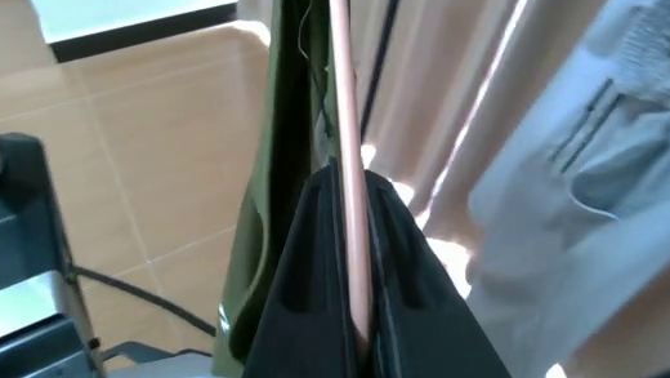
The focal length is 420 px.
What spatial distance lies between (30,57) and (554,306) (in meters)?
2.127

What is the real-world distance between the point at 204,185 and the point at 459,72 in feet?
2.890

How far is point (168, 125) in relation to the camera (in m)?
1.551

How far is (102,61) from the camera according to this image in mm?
1760

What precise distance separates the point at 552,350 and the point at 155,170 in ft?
4.207

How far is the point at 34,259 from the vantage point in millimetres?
406

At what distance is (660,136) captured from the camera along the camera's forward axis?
1.215 feet

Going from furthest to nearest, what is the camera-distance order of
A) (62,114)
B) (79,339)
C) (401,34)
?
(62,114), (401,34), (79,339)

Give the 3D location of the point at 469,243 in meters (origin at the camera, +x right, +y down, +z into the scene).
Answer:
(0.374, 0.151, 1.181)

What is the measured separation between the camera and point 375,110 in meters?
1.284

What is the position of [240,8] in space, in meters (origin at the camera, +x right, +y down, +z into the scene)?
(-0.433, -0.826, 1.920)

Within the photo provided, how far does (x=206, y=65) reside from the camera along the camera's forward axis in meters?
1.768

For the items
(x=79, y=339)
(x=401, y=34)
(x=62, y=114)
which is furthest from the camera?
(x=62, y=114)

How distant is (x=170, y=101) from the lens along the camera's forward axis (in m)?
1.630

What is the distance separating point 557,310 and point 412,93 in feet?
2.167

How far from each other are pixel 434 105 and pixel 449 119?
4.9 centimetres

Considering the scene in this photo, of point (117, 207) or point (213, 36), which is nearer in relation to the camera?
point (117, 207)

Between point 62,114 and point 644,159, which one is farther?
point 62,114

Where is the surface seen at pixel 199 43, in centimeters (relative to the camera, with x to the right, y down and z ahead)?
(-60.5, -64.9, 185.8)

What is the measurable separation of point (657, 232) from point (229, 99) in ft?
4.931

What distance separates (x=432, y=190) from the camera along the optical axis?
1.223 metres

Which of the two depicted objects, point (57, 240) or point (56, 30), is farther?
point (56, 30)

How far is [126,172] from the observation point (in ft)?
4.619
